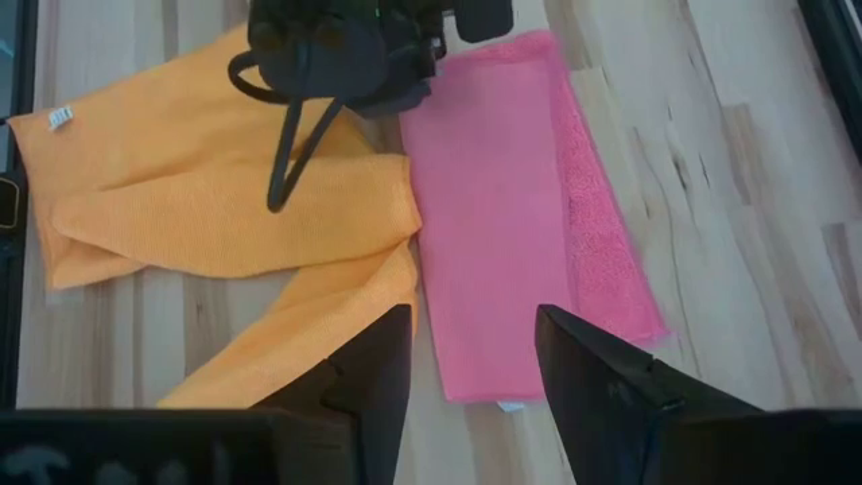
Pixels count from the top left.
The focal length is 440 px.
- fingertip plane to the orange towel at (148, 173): 28.2 cm
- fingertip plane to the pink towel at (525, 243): 24.3 cm
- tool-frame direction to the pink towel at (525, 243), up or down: down
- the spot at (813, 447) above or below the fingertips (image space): below
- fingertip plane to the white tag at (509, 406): 17.7 cm
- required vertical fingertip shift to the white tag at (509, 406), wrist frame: 18.0 cm down
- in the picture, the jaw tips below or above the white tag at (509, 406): above
